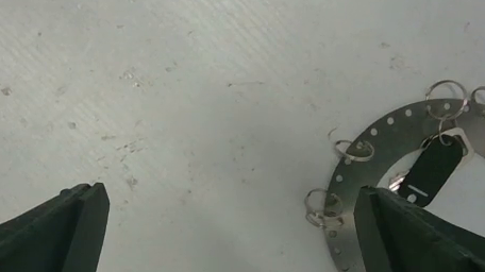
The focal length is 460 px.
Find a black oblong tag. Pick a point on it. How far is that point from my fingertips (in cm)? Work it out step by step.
Where the fingertips would meet: pixel (229, 194), depth ~ 14.9 cm
Black oblong tag: pixel (435, 165), depth ~ 27.3 cm
Ahead = object depth - fingertip depth = 27.3 - 14.9 = 12.4 cm
Right of the fingertips ~ 11.9 cm
Down from the fingertips ~ -0.2 cm
Distance = sqrt(ahead**2 + right**2 + down**2) = sqrt(12.4**2 + 11.9**2 + (-0.2)**2) = 17.2 cm
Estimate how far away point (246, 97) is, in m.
0.270
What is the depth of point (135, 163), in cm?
27.5
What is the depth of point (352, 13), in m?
0.263
